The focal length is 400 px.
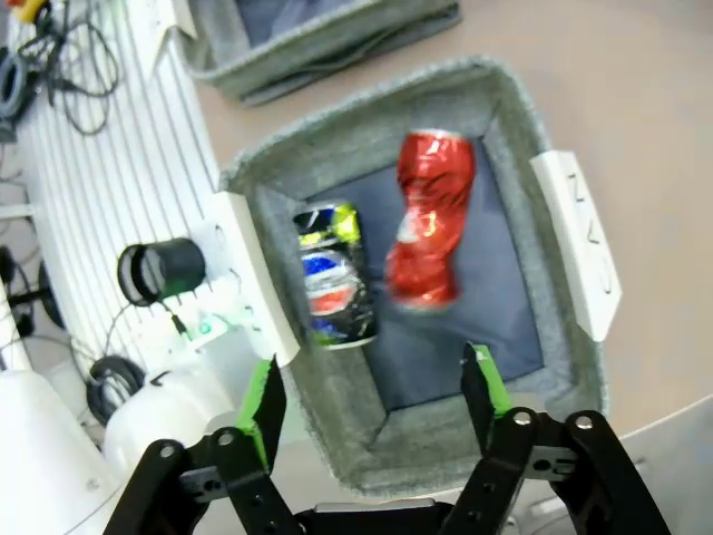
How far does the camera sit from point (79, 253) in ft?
1.941

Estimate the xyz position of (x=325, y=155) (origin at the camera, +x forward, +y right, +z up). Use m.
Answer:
(0.323, -0.026, 0.098)

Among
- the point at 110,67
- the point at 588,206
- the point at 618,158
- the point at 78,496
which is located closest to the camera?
the point at 78,496

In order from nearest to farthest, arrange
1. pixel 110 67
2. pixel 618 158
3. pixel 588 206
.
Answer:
pixel 588 206, pixel 618 158, pixel 110 67

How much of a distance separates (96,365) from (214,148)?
48.5 centimetres

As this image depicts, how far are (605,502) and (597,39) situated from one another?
1.264 feet

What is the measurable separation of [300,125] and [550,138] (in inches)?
8.49

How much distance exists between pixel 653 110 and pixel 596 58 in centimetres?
7.4

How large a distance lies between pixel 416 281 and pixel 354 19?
19.2 centimetres

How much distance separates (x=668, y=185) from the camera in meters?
0.295

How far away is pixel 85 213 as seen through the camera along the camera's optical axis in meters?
0.576

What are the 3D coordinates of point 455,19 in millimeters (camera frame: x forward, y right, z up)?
(302, 87, 226)

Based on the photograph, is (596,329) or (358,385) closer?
(596,329)

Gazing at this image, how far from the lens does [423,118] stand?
304mm

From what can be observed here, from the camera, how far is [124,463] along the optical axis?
26.7cm

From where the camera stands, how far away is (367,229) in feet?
1.143

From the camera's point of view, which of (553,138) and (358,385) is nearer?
(553,138)

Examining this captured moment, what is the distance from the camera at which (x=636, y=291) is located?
0.319m

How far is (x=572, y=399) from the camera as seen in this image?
299 mm

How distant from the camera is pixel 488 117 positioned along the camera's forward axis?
29.8 centimetres

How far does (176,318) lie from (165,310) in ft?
0.241

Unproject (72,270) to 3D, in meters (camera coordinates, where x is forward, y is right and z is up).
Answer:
(0.600, -0.507, 0.008)

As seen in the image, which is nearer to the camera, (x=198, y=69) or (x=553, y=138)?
(x=198, y=69)
